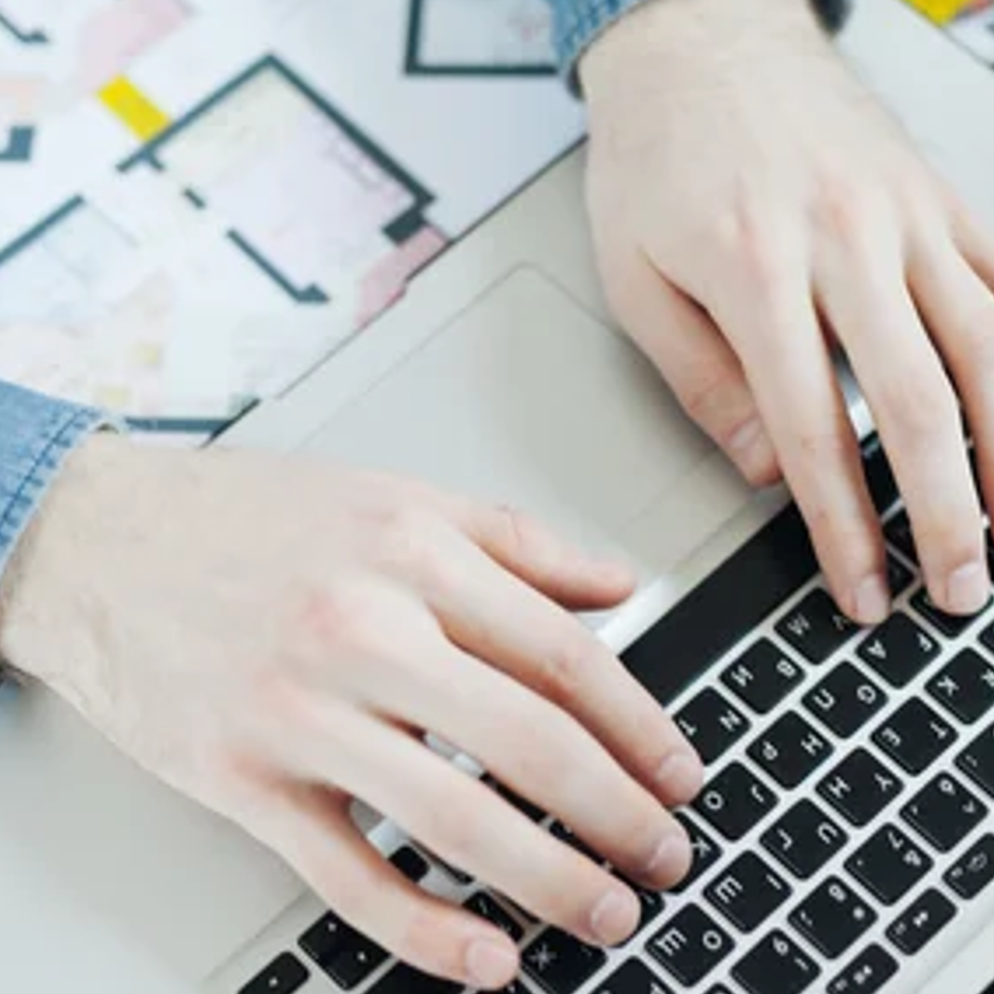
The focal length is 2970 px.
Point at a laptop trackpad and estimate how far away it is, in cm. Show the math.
Position in the image: (530, 414)
Endpoints: (369, 390), (719, 460)
Span in pixels = √((719 - 369)² + (460 - 390)²) = 357 px
Actual span ≈ 8.8 cm
Depth = focal length · actual span / span in pixels = 2970 · 8.8 / 357 = 73.2 cm
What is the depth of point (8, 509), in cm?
71.0
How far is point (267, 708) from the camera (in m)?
0.68
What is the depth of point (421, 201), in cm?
79.0
